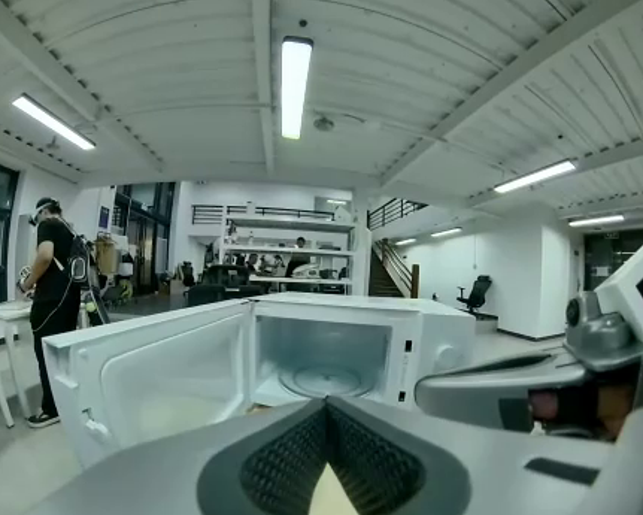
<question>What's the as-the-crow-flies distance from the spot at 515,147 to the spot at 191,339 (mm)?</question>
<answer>The distance of the spot at 515,147 from the spot at 191,339 is about 3865 millimetres.</answer>
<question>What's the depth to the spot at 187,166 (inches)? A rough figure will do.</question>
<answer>From the lens, the spot at 187,166 is about 134 inches away.</answer>
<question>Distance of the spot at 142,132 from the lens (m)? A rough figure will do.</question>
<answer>Measured from the camera, the spot at 142,132 is 2.42 metres away.</answer>
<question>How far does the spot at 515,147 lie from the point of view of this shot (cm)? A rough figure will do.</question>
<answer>In this image, the depth of the spot at 515,147 is roughly 238 centimetres.</answer>
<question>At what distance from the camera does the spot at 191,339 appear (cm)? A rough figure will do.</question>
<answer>From the viewpoint of this photo, the spot at 191,339 is 27 centimetres away.</answer>
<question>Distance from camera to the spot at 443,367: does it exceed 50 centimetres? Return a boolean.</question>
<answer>false</answer>
